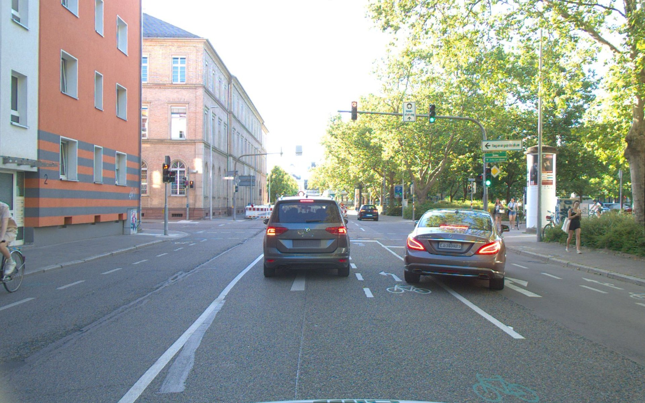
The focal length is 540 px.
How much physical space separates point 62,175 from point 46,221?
5.89ft

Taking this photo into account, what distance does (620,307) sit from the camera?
8451mm

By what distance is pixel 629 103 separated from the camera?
16.4m

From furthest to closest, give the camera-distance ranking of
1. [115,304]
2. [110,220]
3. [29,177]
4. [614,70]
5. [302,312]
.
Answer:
[110,220], [29,177], [614,70], [115,304], [302,312]

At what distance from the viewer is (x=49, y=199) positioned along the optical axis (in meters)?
17.0

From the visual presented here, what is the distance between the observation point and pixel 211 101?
4663cm

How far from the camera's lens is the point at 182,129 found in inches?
1695

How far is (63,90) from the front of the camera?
18.4 m

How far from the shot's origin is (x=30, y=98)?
15997 millimetres

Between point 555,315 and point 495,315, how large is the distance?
91 centimetres

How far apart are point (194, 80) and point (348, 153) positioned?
104 feet

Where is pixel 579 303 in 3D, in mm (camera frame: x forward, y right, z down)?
(8815, 4087, 1623)

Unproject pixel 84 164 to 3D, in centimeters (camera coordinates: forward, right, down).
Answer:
(1970, -883, -117)

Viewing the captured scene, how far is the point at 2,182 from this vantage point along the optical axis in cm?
1447

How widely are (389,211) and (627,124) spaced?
48854 millimetres

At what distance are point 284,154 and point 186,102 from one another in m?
9.21

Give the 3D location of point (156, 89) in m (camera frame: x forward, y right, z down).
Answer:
(42.72, -13.47, -8.17)

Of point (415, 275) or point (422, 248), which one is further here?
point (415, 275)

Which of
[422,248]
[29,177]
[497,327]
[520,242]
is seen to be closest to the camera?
[497,327]

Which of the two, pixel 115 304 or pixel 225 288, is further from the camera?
pixel 225 288

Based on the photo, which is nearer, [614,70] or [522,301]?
[522,301]

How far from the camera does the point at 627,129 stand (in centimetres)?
1741

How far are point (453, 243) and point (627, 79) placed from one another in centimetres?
824
